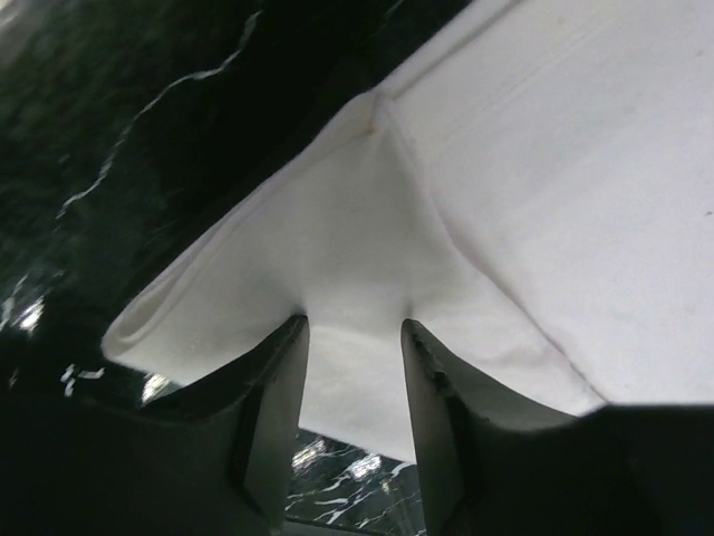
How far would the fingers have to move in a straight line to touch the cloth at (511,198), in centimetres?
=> 7
